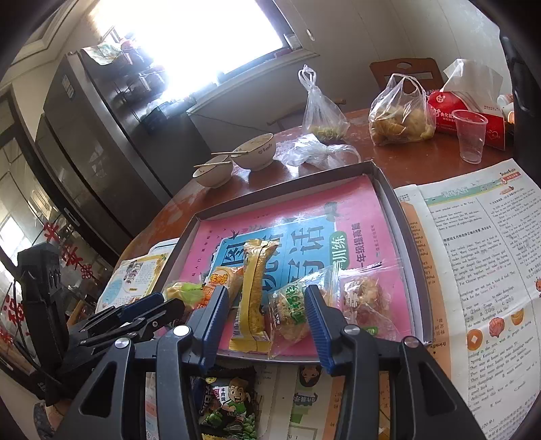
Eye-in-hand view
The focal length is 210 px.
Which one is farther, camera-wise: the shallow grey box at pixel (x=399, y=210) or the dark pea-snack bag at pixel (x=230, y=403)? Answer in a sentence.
The shallow grey box is the farther one.

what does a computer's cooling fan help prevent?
Overheating

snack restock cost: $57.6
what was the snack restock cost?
$57.6

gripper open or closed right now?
The gripper is open, with its fingers spread apart.

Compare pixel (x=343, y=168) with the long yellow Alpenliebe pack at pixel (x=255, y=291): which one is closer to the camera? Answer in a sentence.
The long yellow Alpenliebe pack at pixel (x=255, y=291) is closer.

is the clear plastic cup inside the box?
No, it's outside the box.

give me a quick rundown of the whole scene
A dark-rimmed shallow box with a pink and blue bottom sits on a table partly covered with newspaper, holding several snack packs and plastic bags. Behind it are bowls with chopsticks, tied plastic bags and a clear plastic cup. Black gripper fingers reach in from the bottom of the view, and a dark snack bag lies in front of the box.

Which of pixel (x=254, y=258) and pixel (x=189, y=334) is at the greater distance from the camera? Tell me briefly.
Pixel (x=254, y=258), by depth.

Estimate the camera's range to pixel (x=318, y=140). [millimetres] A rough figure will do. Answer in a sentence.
Pixel (x=318, y=140) sits about 314mm away.

